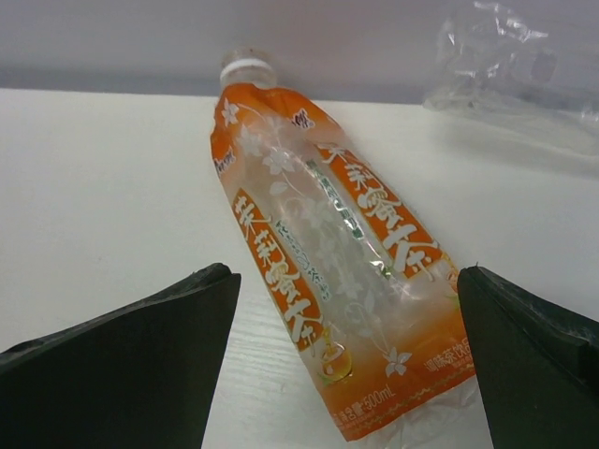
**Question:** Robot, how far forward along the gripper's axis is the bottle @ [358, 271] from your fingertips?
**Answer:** Around 0.013 meters.

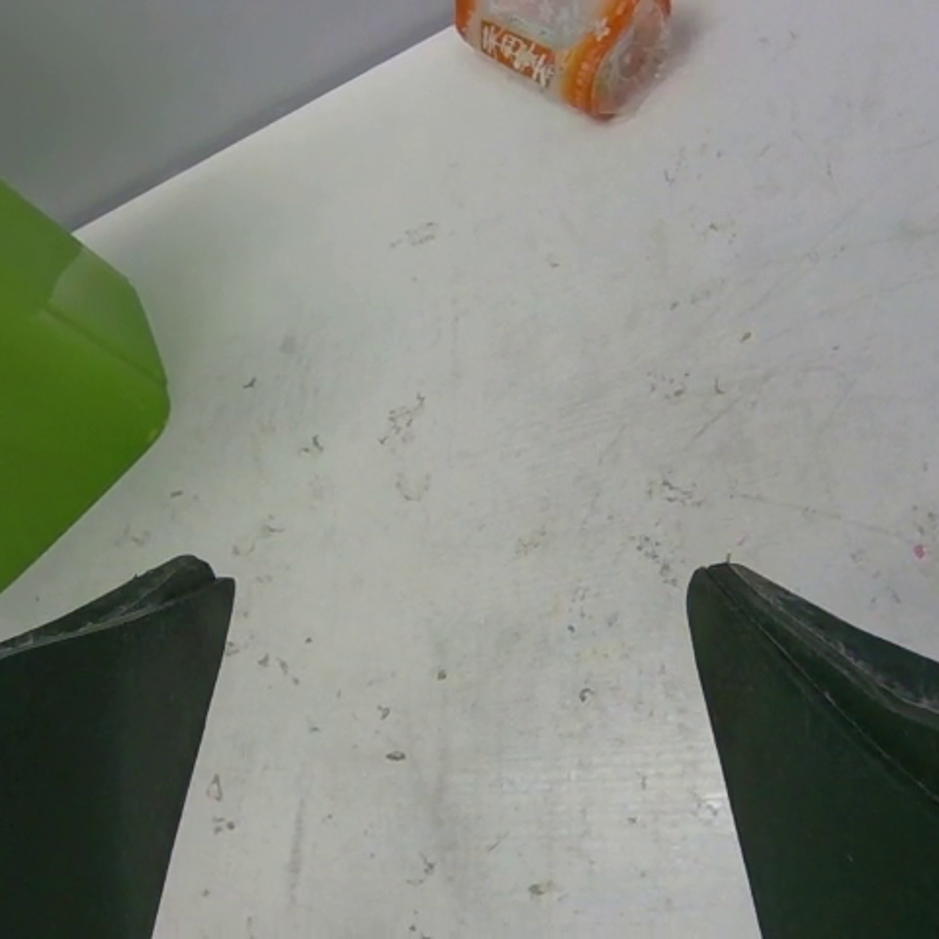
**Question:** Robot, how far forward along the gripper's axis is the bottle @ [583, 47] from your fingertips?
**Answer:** Around 0.433 meters.

